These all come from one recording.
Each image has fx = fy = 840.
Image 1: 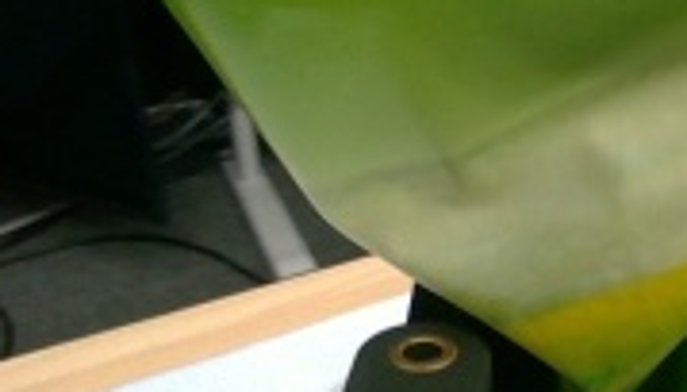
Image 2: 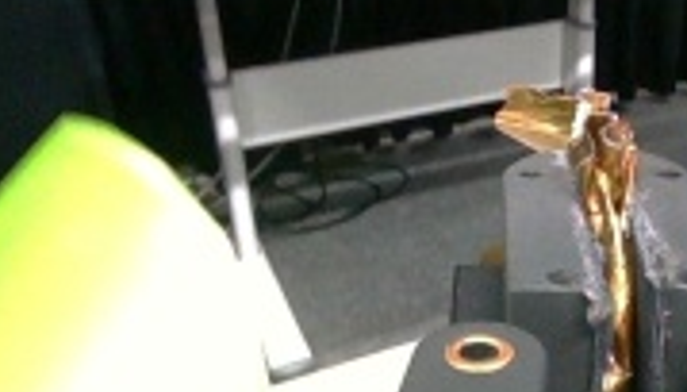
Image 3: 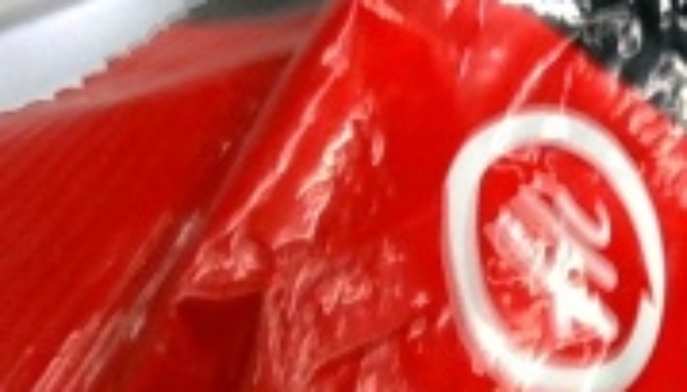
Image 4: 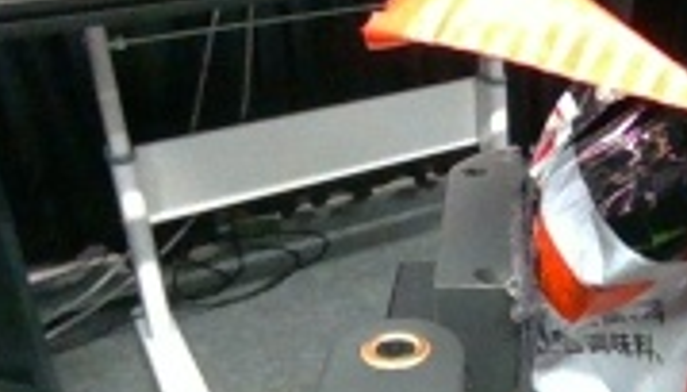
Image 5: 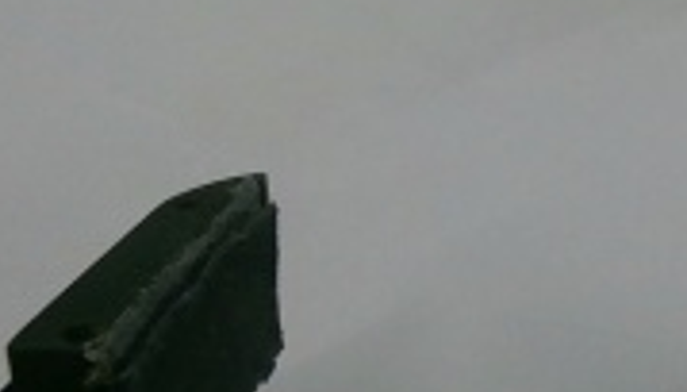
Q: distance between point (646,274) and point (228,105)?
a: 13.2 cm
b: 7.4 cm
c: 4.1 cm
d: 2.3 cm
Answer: a
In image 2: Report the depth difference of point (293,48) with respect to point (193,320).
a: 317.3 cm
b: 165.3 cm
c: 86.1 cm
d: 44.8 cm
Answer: b
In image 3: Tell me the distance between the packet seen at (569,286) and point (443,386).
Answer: 1.4 cm.
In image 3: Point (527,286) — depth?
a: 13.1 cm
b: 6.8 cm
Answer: b
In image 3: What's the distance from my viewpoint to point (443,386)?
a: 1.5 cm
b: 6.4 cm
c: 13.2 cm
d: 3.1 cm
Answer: b
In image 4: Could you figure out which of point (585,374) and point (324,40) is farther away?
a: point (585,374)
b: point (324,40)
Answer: b
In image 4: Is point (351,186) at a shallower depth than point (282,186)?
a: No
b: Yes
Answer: a
